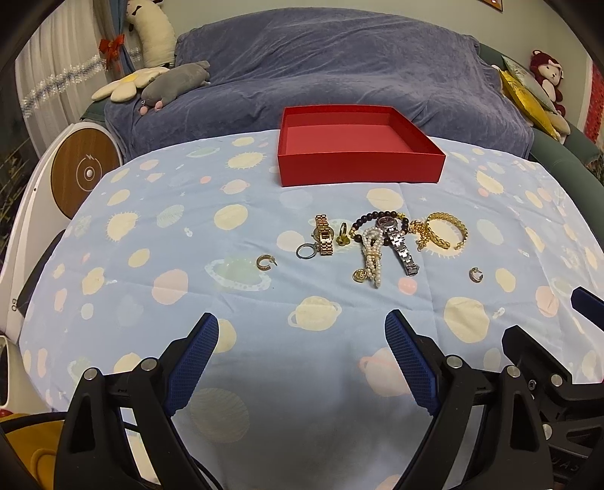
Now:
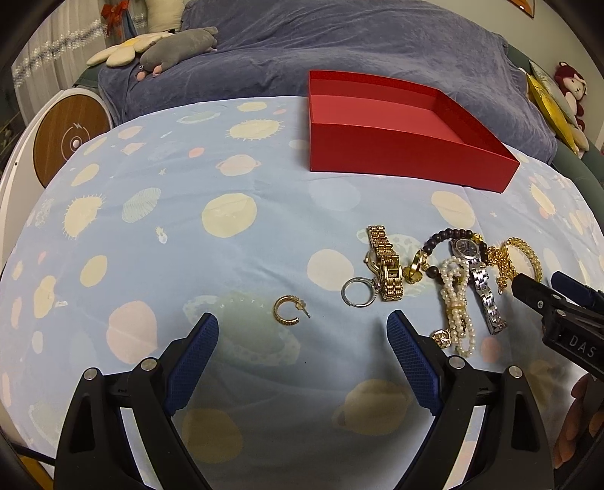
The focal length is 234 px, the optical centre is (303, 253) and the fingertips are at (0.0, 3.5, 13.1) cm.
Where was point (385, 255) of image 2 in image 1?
[322, 229]
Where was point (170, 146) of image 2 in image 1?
[185, 175]
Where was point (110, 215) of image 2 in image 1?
[146, 224]
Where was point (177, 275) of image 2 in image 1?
[200, 252]
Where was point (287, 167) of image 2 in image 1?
[267, 185]
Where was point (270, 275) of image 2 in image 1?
[255, 246]
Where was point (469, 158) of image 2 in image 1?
[405, 161]
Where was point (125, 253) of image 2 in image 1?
[163, 245]
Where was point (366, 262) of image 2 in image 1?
[313, 235]
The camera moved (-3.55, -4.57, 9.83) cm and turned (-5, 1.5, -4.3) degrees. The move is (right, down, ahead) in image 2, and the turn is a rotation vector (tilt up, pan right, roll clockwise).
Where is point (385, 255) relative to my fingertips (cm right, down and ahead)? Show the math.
In image 1: (322, 229)
Lens distortion: small
With the camera's turn undone = (322, 229) rotated by (5, -1.5, 4.3) degrees = (319, 209)
Disparity in x = 319 - 385 = -66 px
Pixels from centre = 319 - 303 = 16 px
Depth = (focal length * move right - pixels from centre * move ahead) / disparity = (234 * (-3.55) - 16 * 9.83) / (-66) = (-830.7 - 157.28) / (-66) = -987.98 / (-66) = 15.0 cm
Right of the camera: about 5.5 cm
Down from the camera: about 0.1 cm
From the fingertips = (right, down, depth) - fingertips = (5.5, 0.1, 15.0) - (0.0, 3.5, 13.1) = (5.5, -3.4, 1.9) cm
Between the fingers? no
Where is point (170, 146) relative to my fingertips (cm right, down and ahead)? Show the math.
In image 1: (185, 175)
Lens distortion: too large to triangulate
Estimated depth: about 24.0 cm
Right of the camera: about -16.9 cm
Down from the camera: about -13.6 cm
From the fingertips = (right, down, depth) - fingertips = (-16.9, -13.6, 24.0) - (0.0, 3.5, 13.1) = (-16.9, -17.1, 10.9) cm
Between the fingers? no
